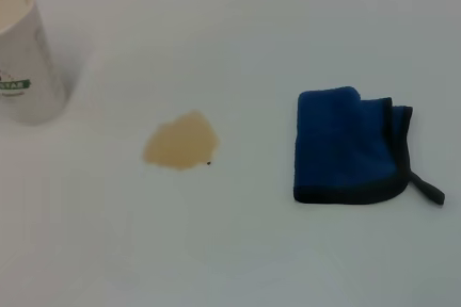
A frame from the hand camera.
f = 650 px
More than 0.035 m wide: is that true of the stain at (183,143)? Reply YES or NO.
YES
